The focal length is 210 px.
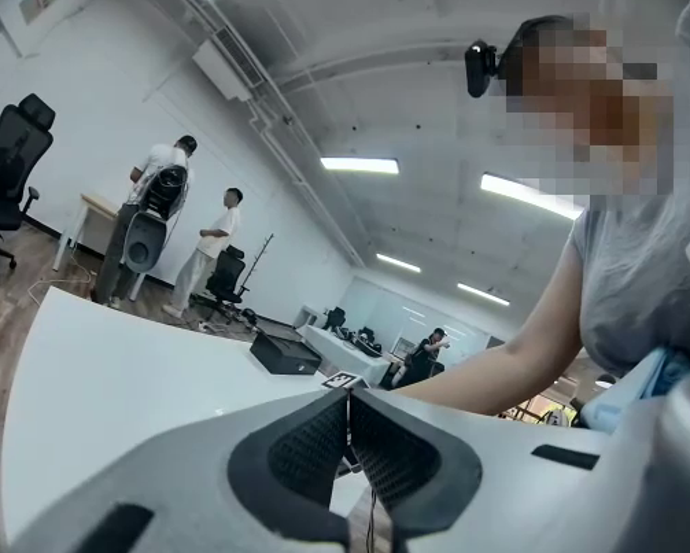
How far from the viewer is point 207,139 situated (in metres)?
2.327

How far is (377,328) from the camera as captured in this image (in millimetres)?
5271

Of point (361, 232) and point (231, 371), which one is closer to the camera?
point (231, 371)

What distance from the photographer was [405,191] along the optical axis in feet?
11.863

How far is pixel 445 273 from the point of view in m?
5.202

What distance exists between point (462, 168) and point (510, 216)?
3.639 ft

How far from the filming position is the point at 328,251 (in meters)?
5.392

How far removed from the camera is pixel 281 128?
2.852 metres

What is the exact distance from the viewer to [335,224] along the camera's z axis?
435.4 cm

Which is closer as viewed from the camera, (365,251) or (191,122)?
(191,122)

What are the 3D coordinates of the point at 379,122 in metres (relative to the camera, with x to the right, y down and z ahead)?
(0.466, -2.122, 2.491)

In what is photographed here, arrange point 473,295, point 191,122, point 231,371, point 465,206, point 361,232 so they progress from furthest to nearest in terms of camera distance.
point 361,232 → point 473,295 → point 465,206 → point 191,122 → point 231,371

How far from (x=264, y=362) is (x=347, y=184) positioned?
14.394 feet

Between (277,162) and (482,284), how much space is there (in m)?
5.696

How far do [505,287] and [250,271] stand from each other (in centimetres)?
592.8

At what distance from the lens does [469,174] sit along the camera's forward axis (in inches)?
98.60

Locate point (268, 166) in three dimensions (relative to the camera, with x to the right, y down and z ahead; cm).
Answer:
(-134.1, -193.8, 331.3)

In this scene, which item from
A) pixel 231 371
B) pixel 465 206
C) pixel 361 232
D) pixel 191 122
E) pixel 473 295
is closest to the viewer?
pixel 231 371

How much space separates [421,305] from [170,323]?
508.5cm

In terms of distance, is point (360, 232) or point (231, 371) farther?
point (360, 232)

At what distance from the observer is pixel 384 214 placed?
474.2cm

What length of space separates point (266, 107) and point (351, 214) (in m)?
3.189

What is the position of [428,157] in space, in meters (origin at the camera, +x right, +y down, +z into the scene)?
(1.179, -1.708, 2.624)
